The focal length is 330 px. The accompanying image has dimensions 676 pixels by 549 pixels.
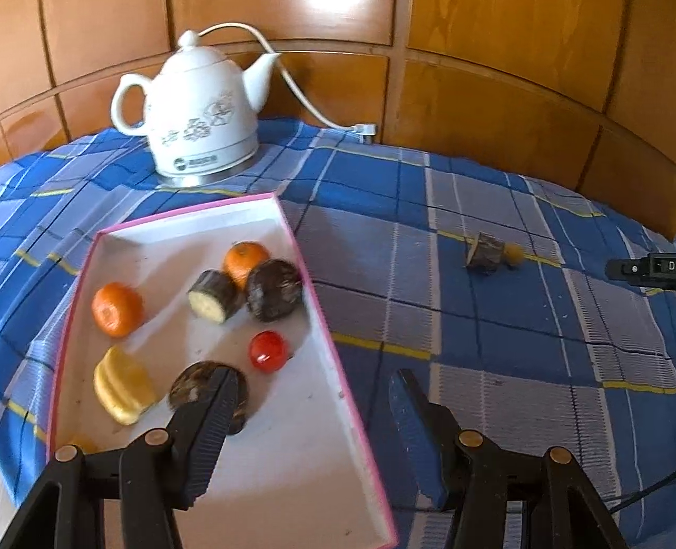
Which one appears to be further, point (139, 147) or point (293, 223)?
point (139, 147)

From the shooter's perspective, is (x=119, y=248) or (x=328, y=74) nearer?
(x=119, y=248)

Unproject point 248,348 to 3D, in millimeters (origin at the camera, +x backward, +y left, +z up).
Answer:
(-193, 55, -46)

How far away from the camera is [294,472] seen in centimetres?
15.7

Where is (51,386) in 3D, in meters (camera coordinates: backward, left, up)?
(-0.155, 0.205, -0.079)

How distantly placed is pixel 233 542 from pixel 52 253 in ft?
1.102

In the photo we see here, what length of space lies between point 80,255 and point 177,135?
17.8cm

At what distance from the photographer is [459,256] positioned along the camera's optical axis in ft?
1.020

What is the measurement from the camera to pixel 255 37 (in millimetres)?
405

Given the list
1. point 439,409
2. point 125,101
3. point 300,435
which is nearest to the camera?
point 439,409

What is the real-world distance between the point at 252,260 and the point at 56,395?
0.173 m

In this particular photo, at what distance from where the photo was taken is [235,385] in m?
0.105

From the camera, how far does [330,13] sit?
37.1cm

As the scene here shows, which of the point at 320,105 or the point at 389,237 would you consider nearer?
the point at 389,237

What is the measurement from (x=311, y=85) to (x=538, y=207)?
39.9 cm

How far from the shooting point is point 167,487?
55mm

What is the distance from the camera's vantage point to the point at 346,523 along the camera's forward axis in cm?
13.8

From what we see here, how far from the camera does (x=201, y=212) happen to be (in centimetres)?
28.8

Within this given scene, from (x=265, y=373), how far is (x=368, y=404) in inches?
2.74

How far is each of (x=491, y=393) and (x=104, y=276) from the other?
34.2 cm

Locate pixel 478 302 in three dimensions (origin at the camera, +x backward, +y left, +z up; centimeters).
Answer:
(-27.0, -12.6, -2.4)

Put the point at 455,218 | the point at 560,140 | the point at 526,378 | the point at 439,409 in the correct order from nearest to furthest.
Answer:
the point at 439,409 → the point at 526,378 → the point at 455,218 → the point at 560,140

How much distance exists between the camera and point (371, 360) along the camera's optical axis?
0.218 m
